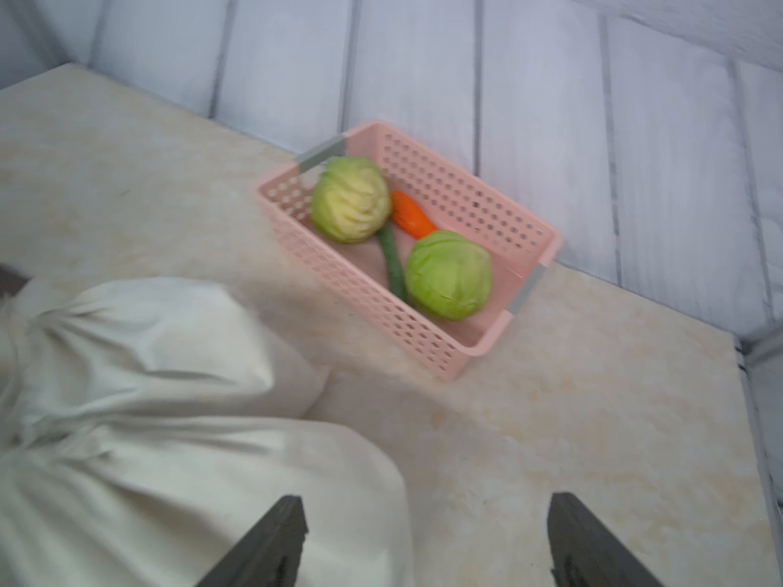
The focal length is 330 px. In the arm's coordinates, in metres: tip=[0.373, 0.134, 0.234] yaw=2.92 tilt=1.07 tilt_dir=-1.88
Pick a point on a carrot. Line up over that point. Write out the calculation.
Carrot: pixel (409, 216)
Spot straight below the gripper: (387, 534)
Error right in the picture ≈ 0.002 m
Error up in the picture ≈ 0.322 m
Picture right, in the arm's axes = (cos(yaw), sin(yaw)) = (cos(2.92), sin(2.92)) = (-0.976, 0.220)
Picture up, in the arm's axes = (-sin(yaw), cos(yaw)) = (-0.220, -0.976)
Move = error right × picture right + error up × picture up = 0.002 × (-0.976, 0.220) + 0.322 × (-0.220, -0.976) = (-0.073, -0.314) m
Goal = tip + move = (0.373, 0.134) + (-0.073, -0.314) = (0.300, -0.180) m
Length of the move = √((-0.073)² + (-0.314)²) = 0.322 m
Lined up already (within 0.02 m)? 0.322 ≥ 0.02, so no
